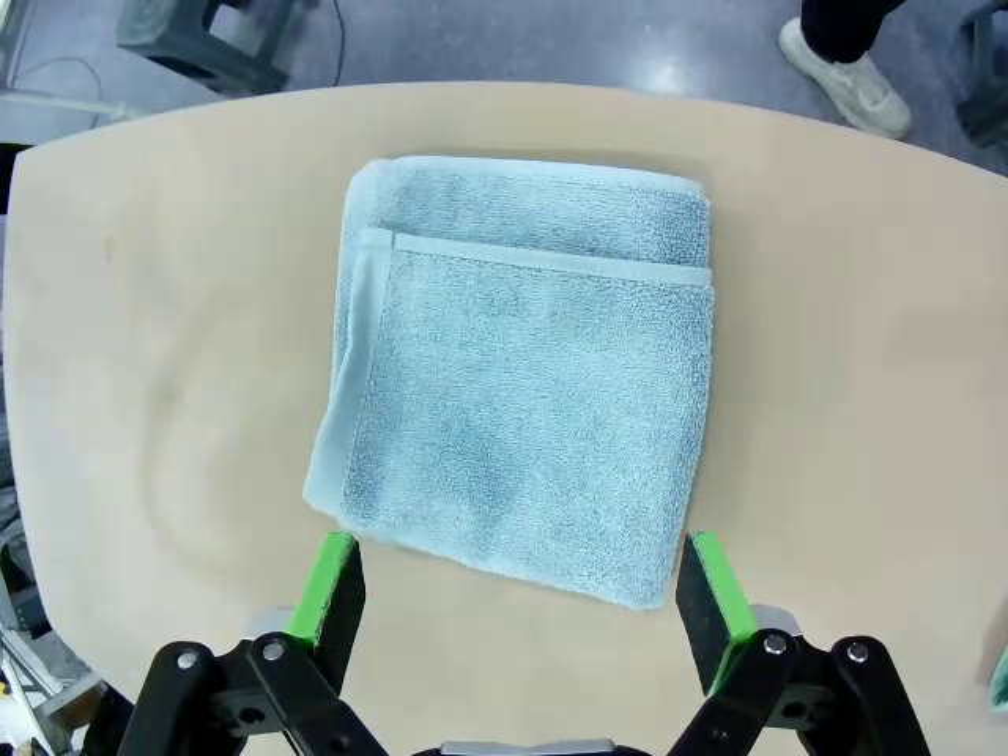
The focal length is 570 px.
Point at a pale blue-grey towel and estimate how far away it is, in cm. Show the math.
Pixel: (520, 378)
Endpoints: (488, 571), (545, 164)
Size in the image = √((545 − 488)² + (571 − 164)²) = 411 px
True size ≈ 19.4 cm
Distance = focal length × true size ÷ size in the image = 570 × 19.4 ÷ 411 = 26.9 cm
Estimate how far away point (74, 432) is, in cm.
42.7
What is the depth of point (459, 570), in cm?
30.3
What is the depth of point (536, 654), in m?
0.298
